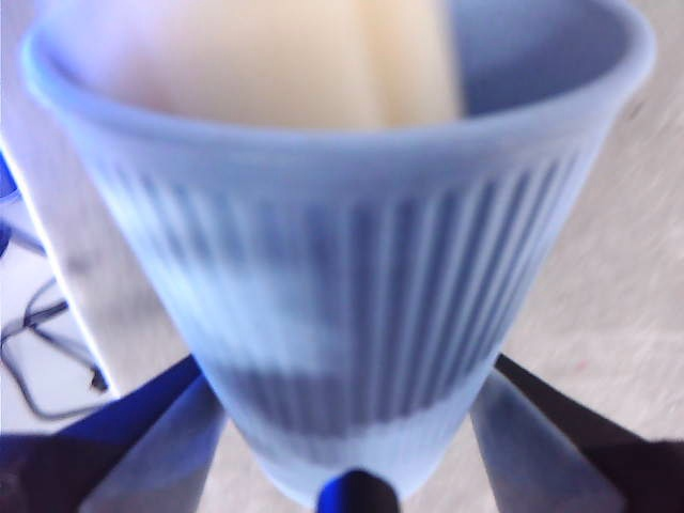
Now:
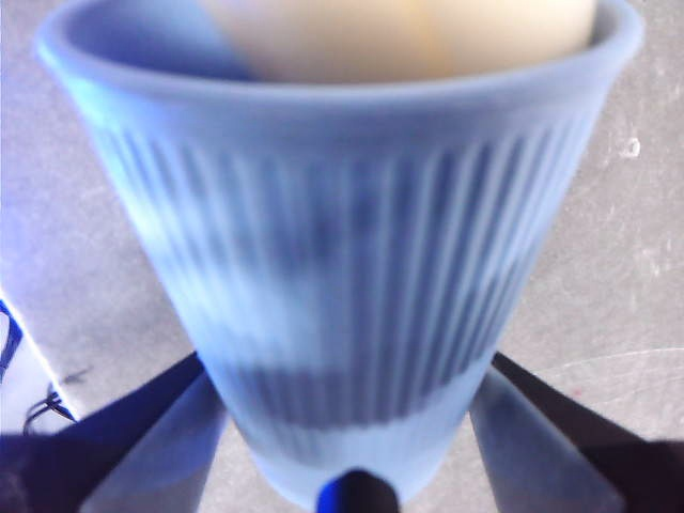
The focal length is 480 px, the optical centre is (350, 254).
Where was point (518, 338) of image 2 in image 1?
[539, 303]
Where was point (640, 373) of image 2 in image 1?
[645, 355]
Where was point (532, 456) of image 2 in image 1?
on the gripper
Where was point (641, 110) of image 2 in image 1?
out of view
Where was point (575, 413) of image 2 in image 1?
on the gripper
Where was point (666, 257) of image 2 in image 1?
out of view
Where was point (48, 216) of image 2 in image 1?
hidden
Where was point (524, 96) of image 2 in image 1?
moved
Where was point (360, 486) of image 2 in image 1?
on the gripper
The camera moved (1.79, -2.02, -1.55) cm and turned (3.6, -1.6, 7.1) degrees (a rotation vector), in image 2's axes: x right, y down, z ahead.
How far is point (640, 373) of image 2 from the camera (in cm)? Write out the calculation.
In image 1: (645, 355)
Lens distortion: small
Corrected for the turn = (645, 355) rotated by (-3.6, 1.6, -7.1) degrees = (680, 349)
Shift in x = 680 − 640 = 40 px
Pixels from centre = 680 − 350 = 330 px
Depth = (focal length × move right − pixels from centre × move ahead) ÷ shift = (480 × 1.79 − 330 × (-1.55)) ÷ 40 = (859.2 − (-511.5)) ÷ 40 = 1370.7 ÷ 40 = 34.3 cm
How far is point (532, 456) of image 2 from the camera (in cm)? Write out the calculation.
In image 1: it moves with the camera, so can't triangulate
Depth by eye ≈ 5.7 cm
